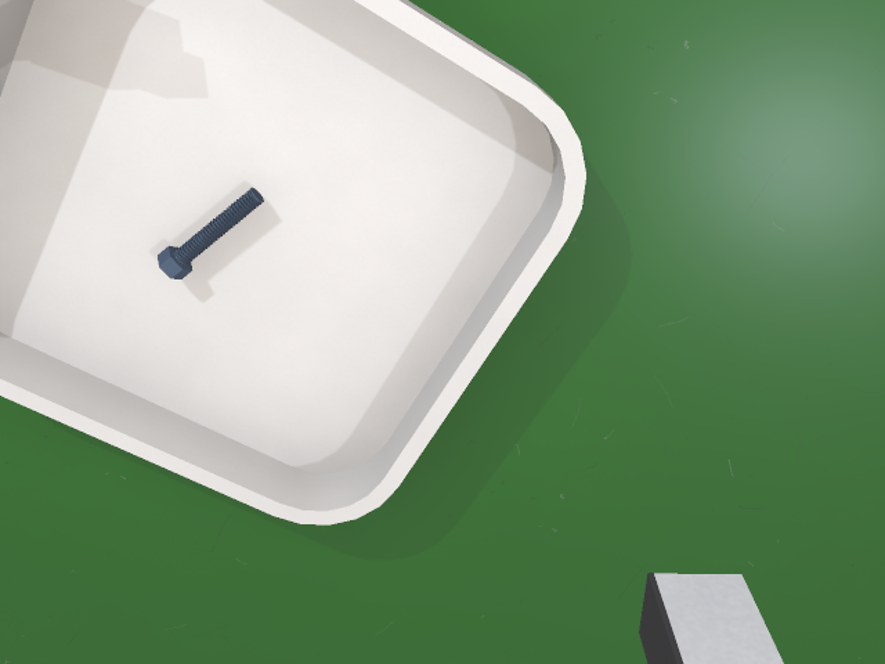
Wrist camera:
Question: Exercise: find the lateral displacement from the fingertips to the bolt. In millimeters, please.
Answer: left 57 mm

Question: If I want the fingers aimed exactly at the point at (418,72), how do I shift them without going forward (millimeters)?
Answer: right 10 mm and up 41 mm

Question: In order to align with the point at (71,98), should the arm translate left or right?
Answer: left

Question: Say whether the tray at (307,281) is less than 300 mm from the pincer tips.
Answer: yes

Question: How far the fingers are from the point at (386,592) (millimeters)?
Answer: about 240 mm

